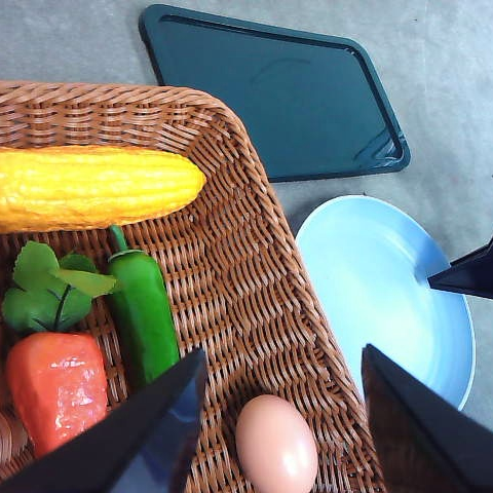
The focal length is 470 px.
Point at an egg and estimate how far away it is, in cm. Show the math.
Pixel: (275, 444)
Edges: (236, 443), (315, 443)
Size in the image = 315 - 236 = 79 px
Real size ≈ 4.6 cm
Distance = focal length * real size / size in the image = 470 * 4.6 / 79 = 27.4 cm
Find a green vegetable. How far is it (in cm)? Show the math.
Pixel: (139, 303)
Edges: (111, 311), (166, 295)
Size in the image = sqrt((166 - 111)^2 + (311 - 295)^2) = 57 px
Real size ≈ 3.1 cm
Distance = focal length * real size / size in the image = 470 * 3.1 / 57 = 25.6 cm
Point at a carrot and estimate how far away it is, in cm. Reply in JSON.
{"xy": [54, 370], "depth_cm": 21.3}
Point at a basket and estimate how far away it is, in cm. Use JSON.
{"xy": [247, 307], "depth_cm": 31.1}
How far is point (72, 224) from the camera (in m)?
0.253
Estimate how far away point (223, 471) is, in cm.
27.8
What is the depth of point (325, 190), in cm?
43.8
